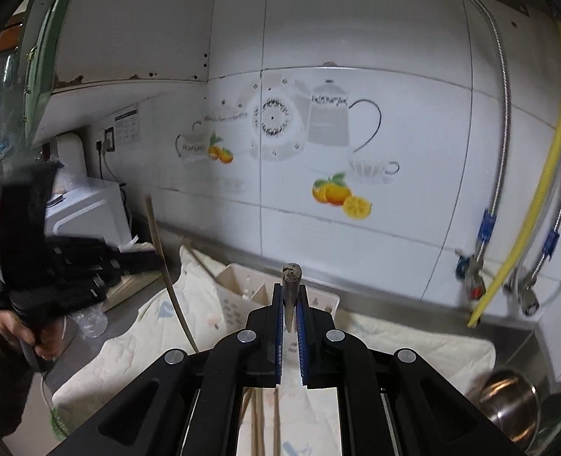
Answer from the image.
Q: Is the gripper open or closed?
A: The gripper looks closed or nearly closed, with its tips around a thin upright object.
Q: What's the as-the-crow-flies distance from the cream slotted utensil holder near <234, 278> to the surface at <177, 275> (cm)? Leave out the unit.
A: 28.0
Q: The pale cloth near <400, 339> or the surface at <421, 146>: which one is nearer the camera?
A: surface at <421, 146>
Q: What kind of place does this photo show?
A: It shows a kitchen-like counter with a pale cloth on it and a white tiled wall behind.
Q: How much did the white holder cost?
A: Can't tell from the photo.
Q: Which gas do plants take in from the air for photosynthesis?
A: Carbon dioxide.
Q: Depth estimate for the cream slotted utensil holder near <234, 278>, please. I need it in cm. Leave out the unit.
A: 40.2
